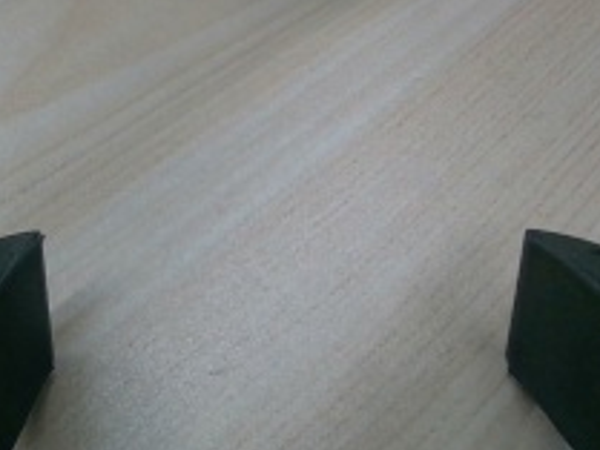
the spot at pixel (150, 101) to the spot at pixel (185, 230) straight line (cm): 3
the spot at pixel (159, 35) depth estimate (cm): 14
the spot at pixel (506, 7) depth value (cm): 15
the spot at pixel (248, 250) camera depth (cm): 12
